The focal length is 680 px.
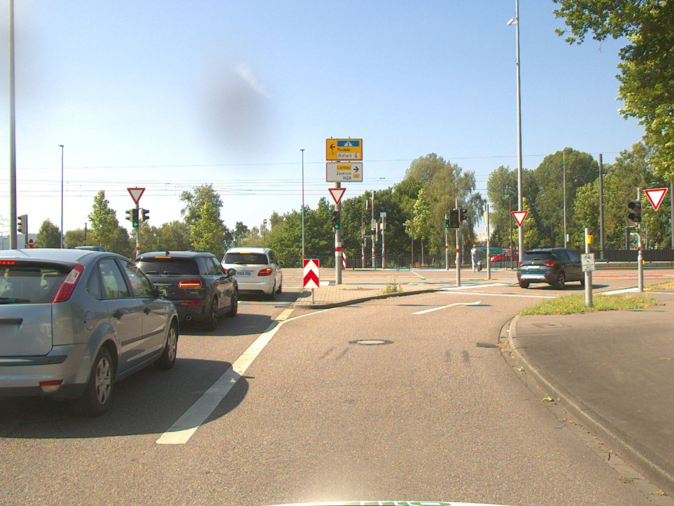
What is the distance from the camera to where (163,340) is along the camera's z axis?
831 centimetres

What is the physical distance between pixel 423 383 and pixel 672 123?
22.1 meters

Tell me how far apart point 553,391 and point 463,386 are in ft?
3.31

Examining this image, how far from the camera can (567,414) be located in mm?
6397

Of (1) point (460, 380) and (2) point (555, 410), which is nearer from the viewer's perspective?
(2) point (555, 410)

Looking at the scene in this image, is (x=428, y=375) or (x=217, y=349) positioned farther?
(x=217, y=349)

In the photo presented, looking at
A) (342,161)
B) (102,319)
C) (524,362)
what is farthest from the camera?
(342,161)

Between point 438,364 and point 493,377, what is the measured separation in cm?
111

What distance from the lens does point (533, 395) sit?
7.23 m

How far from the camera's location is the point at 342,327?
13.7m

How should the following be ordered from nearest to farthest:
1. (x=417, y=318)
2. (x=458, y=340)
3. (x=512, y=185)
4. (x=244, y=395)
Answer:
(x=244, y=395)
(x=458, y=340)
(x=417, y=318)
(x=512, y=185)

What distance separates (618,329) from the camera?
1138 centimetres

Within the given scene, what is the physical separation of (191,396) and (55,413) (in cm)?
139

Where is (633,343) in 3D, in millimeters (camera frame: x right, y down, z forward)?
(4262, 1242, 9630)

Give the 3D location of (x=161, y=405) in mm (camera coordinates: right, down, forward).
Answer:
(-1743, 1449, 6858)

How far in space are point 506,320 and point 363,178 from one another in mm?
18611

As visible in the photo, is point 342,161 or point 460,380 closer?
point 460,380

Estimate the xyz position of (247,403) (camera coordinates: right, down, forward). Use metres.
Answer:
(-0.91, 1.46, 6.97)

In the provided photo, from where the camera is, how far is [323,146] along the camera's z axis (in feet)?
99.8

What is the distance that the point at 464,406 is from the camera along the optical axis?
22.2 ft

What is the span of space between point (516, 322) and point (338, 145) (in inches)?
724

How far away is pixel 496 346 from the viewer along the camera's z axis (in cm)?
1084

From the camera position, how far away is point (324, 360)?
31.8 ft
